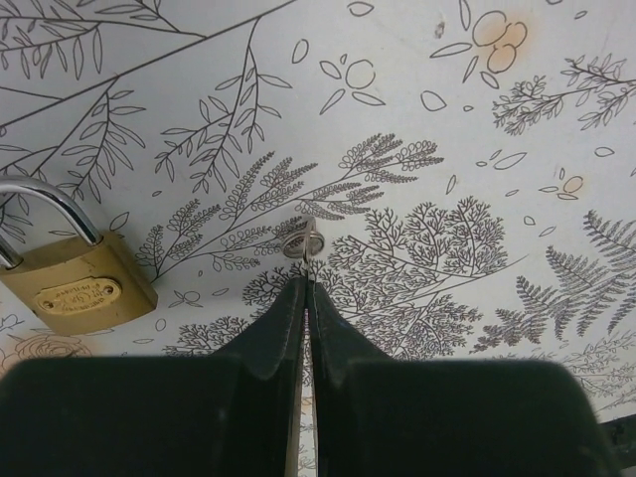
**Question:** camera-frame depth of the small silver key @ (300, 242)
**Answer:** Approx. 13.9 centimeters

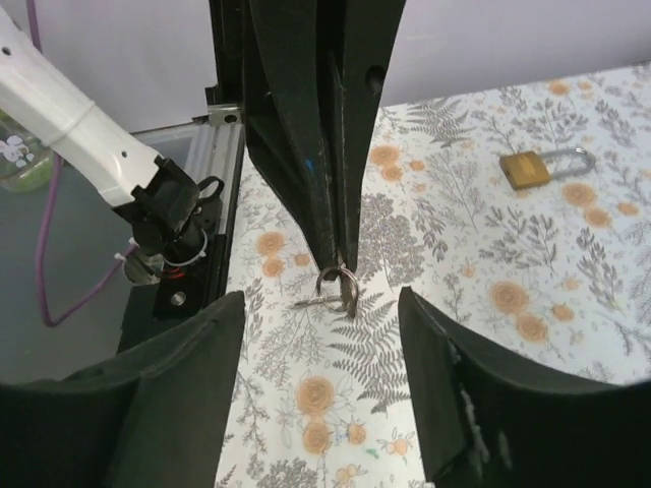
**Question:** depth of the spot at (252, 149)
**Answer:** Approx. 18.9 centimeters

